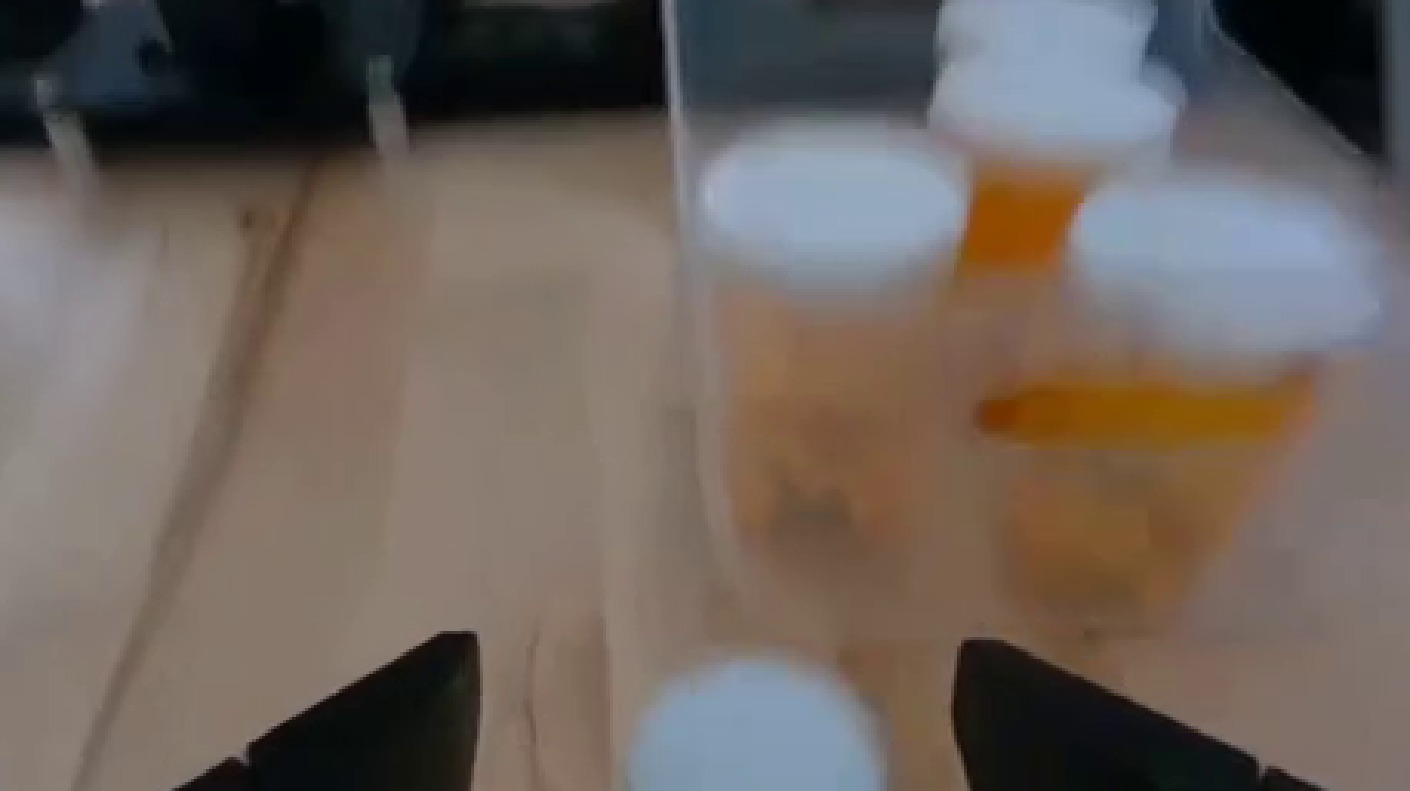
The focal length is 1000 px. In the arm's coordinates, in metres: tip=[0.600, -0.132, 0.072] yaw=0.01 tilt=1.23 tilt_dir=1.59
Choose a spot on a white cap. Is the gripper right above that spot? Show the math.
White cap: pixel (752, 755)
Spot straight below the gripper: (739, 694)
Gap right in the picture ≈ 0.001 m
Gap up in the picture ≈ -0.008 m
Picture right, in the arm's axes = (cos(yaw), sin(yaw)) = (cos(0.01), sin(0.01)) = (1.000, 0.010)
Picture up, in the arm's axes = (-sin(yaw), cos(yaw)) = (-0.010, 1.000)
Move = gap right · picture right + gap up · picture up = 0.001 · (1.000, 0.010) + (-0.008) · (-0.010, 1.000) = (0.001, -0.008) m
Goal = tip + move = (0.600, -0.132) + (0.001, -0.008) = (0.601, -0.140) m
Length of the move = √(0.001² + (-0.008)²) = 0.008 m
Lined up (within 0.02 m)? 0.008 < 0.02, so yes
